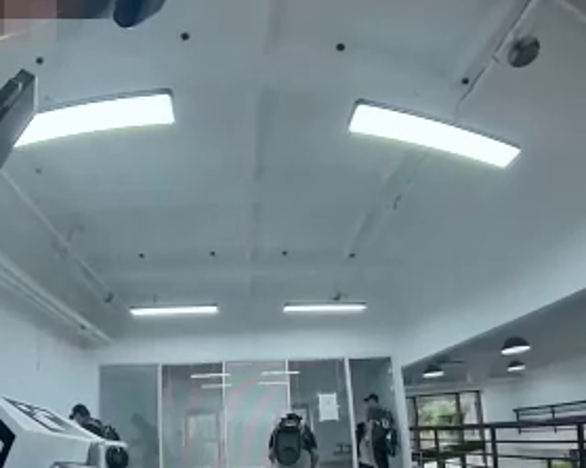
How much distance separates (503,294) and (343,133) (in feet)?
8.463

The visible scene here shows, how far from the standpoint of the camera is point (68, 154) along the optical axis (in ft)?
9.253

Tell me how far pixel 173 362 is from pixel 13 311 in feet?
8.231

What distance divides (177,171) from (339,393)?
13.631 ft

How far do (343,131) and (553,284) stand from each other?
8.259 feet

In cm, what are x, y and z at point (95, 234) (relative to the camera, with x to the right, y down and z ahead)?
(-253.5, -14.0, 385.0)

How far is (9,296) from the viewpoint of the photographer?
3.072 m

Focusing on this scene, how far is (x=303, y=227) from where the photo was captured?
4243 mm

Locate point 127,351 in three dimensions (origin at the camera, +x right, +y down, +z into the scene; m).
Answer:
(-2.805, 1.789, 4.647)

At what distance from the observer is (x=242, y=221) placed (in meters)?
4.029

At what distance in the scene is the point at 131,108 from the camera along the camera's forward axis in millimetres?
1642

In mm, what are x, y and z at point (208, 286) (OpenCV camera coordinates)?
(-1398, 822, 5152)

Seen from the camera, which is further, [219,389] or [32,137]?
[219,389]

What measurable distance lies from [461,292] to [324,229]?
2.134 meters

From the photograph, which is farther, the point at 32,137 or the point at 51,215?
the point at 51,215

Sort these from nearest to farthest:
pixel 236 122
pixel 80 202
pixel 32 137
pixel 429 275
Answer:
pixel 32 137
pixel 236 122
pixel 80 202
pixel 429 275

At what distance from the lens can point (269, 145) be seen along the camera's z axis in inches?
122.94

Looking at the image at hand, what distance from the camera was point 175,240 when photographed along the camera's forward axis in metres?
4.202

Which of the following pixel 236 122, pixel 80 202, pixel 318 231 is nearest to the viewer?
pixel 236 122

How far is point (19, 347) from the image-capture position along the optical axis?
2993 mm

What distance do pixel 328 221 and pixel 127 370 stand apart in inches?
154.98

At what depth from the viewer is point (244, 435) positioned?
4162 mm

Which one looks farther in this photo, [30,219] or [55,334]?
[55,334]
